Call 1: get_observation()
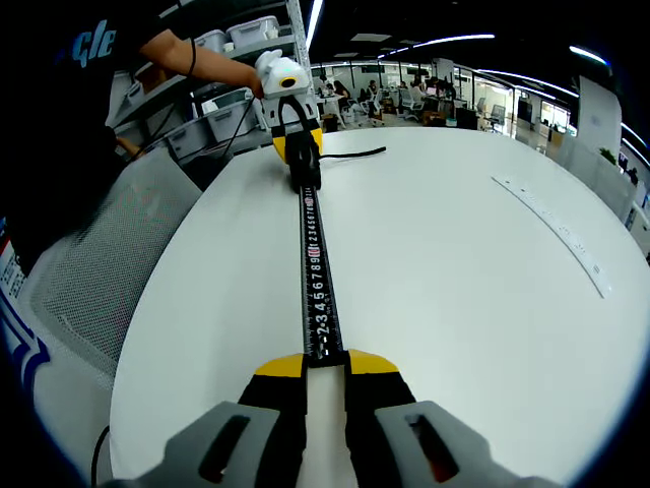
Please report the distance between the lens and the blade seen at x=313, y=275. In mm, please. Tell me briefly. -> Estimated at 171 millimeters.
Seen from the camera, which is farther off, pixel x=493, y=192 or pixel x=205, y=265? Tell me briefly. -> Pixel x=493, y=192 sits farther back.
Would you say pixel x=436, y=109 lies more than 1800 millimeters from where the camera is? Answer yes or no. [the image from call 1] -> Yes
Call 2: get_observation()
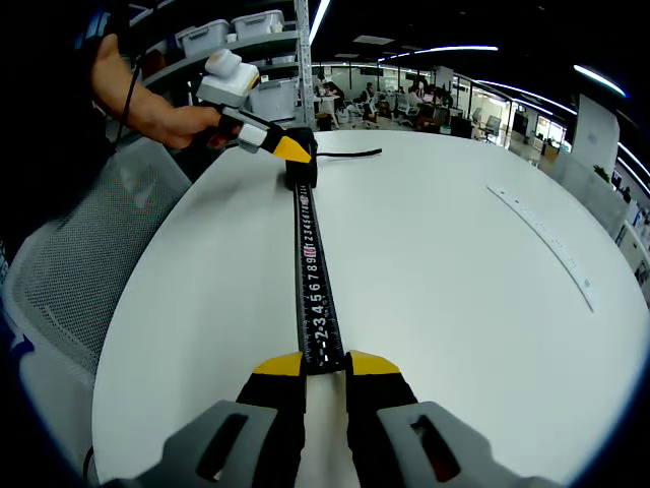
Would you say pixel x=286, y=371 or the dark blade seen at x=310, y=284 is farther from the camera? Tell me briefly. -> The more distant is the dark blade seen at x=310, y=284.
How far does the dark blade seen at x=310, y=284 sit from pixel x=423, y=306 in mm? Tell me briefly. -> Around 89 millimeters.
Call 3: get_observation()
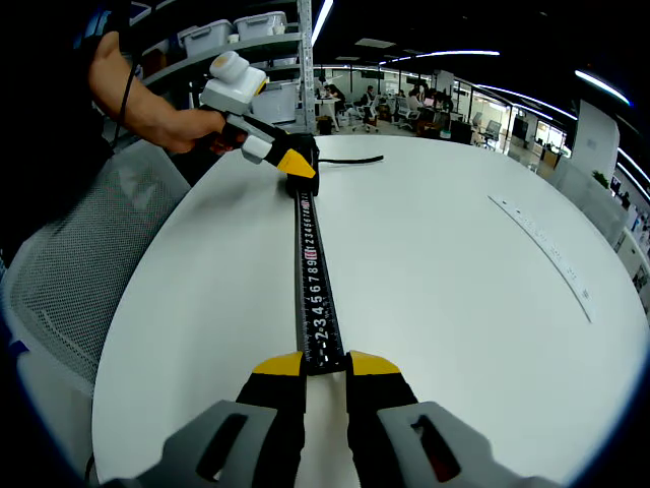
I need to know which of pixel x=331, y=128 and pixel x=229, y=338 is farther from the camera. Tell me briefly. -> That's pixel x=331, y=128.
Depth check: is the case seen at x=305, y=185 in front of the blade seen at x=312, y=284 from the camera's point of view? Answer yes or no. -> No
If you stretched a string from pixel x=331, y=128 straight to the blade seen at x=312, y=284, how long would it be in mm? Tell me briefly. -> Close to 4615 millimeters.
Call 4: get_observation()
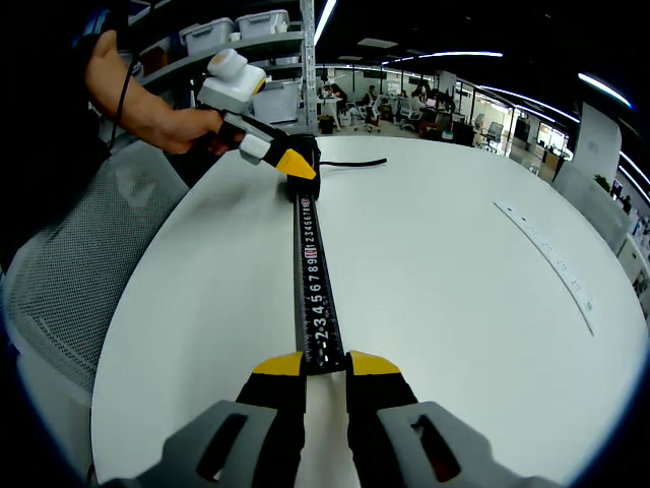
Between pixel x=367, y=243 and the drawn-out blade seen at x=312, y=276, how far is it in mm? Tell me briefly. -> My estimate is 82 millimeters.
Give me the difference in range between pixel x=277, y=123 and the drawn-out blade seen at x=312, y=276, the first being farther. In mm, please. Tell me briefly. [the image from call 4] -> Just about 940 millimeters.
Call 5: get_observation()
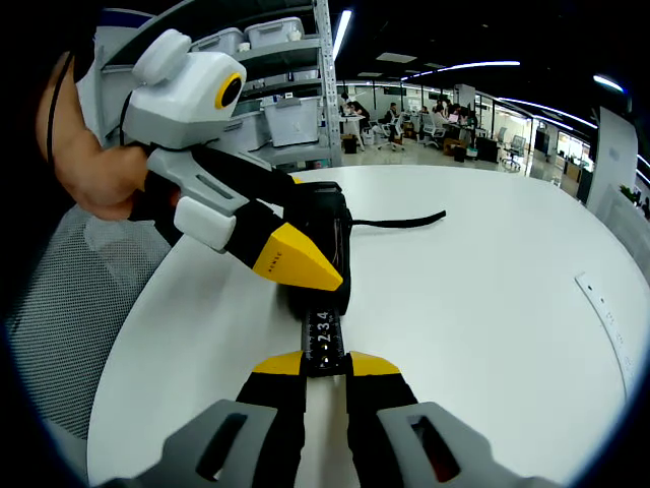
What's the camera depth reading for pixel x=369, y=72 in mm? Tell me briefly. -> Estimated at 4245 millimeters.
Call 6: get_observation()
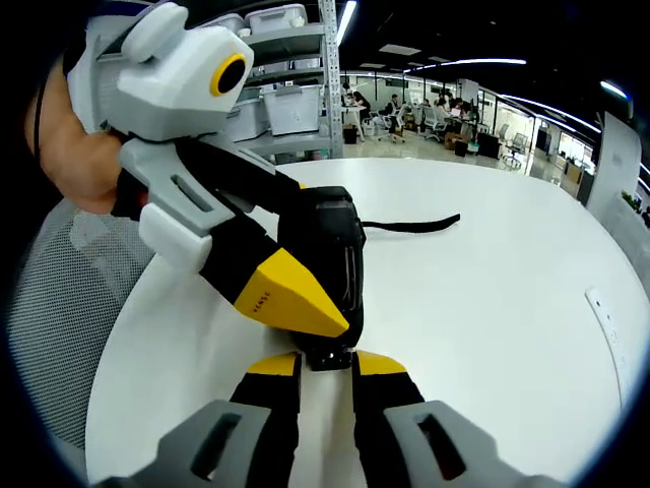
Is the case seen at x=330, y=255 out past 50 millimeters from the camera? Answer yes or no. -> Yes
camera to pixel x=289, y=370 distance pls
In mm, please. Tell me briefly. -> Around 83 millimeters.
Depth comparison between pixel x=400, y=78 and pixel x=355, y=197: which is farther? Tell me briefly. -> It's pixel x=400, y=78.
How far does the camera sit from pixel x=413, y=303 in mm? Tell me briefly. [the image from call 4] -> Approximately 166 millimeters.
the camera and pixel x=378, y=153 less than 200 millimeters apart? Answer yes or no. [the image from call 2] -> No
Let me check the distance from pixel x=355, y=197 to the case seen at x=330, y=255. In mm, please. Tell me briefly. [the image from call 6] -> 216 millimeters
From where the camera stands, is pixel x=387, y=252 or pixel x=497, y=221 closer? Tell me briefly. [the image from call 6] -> Pixel x=387, y=252, I think.
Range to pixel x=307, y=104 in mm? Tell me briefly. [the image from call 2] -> 901 millimeters.
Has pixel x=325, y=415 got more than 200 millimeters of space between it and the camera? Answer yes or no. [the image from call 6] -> No
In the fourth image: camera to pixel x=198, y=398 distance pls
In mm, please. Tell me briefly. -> About 106 millimeters.
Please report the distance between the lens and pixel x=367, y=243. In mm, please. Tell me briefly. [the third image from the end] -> Around 225 millimeters.
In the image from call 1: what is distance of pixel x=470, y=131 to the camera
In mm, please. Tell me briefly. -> Around 608 millimeters.
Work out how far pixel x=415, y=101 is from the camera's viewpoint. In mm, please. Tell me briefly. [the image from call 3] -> Depth: 3865 millimeters.
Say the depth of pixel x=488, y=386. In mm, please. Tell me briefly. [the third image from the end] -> It's roughly 103 millimeters from the lens.
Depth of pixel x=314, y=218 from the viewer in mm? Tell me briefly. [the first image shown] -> 233 millimeters, roughly.
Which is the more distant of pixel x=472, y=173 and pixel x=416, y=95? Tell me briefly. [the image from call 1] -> Pixel x=416, y=95, by depth.
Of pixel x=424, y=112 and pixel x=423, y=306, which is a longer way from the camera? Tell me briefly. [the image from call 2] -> Pixel x=424, y=112 lies farther out.
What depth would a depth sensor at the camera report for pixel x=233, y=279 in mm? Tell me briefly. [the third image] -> Pixel x=233, y=279 sits about 190 millimeters away.
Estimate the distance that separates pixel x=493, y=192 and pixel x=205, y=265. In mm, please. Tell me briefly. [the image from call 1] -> Just about 421 millimeters.
